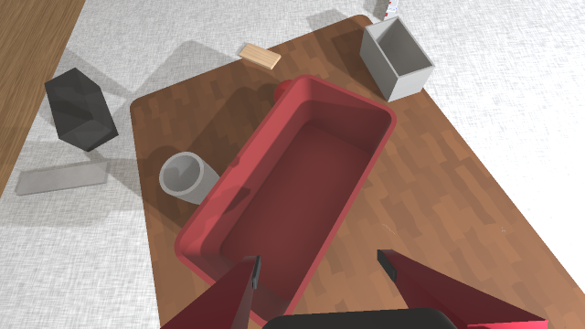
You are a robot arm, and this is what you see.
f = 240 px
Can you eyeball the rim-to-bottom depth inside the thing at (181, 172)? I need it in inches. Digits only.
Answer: 2.2
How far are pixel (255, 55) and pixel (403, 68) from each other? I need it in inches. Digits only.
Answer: 8.7
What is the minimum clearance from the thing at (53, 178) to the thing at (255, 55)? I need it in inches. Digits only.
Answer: 9.6
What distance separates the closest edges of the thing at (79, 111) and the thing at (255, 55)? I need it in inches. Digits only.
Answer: 8.4
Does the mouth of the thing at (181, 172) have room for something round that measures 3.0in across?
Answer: Nope.
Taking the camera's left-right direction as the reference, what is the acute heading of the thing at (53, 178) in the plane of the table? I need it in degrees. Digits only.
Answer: 7
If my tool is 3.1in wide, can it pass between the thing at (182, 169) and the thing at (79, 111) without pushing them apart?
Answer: Yep.
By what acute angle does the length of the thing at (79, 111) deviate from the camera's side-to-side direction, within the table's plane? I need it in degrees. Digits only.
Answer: 57
